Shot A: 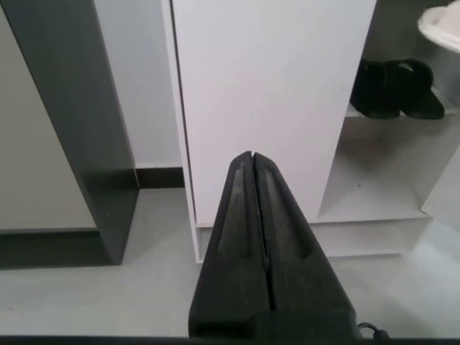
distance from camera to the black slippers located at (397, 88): 557 mm.
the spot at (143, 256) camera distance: 708 mm.
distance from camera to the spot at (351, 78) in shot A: 429 mm.
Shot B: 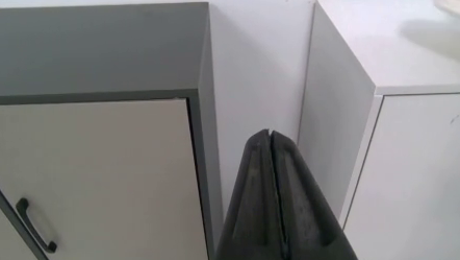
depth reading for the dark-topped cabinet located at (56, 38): 456 mm.
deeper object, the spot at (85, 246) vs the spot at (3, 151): The spot at (85, 246).
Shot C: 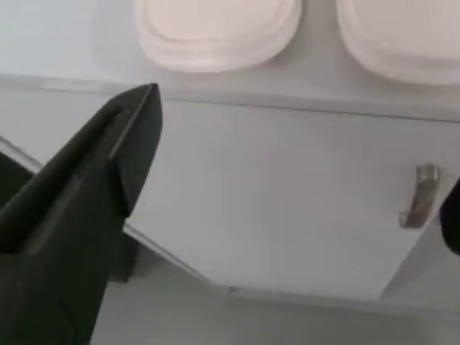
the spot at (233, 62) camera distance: 280 mm.
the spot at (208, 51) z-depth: 285 mm.
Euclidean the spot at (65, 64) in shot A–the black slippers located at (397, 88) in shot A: 564 mm.
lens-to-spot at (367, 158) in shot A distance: 748 mm.
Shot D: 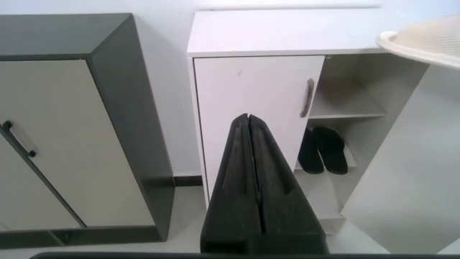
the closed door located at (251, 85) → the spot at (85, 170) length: 485 mm.
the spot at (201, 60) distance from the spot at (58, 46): 279 mm.
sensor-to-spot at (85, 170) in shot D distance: 606 mm.
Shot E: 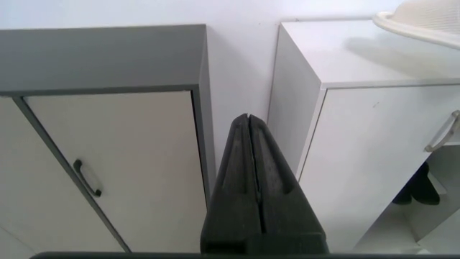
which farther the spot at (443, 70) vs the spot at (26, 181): The spot at (26, 181).
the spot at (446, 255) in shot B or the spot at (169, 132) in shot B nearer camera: The spot at (169, 132) in shot B.
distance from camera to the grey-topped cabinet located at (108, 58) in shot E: 404 mm.
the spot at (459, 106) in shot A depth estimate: 528 mm.
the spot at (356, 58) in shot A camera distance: 412 mm.
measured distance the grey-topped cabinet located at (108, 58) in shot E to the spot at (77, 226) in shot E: 420 mm.
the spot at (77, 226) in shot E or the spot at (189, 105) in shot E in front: The spot at (189, 105) in shot E.
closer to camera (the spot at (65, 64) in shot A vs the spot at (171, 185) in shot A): The spot at (65, 64) in shot A.
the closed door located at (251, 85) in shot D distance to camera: 465 mm.
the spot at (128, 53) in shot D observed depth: 583 mm.
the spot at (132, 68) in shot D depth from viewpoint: 608 mm.
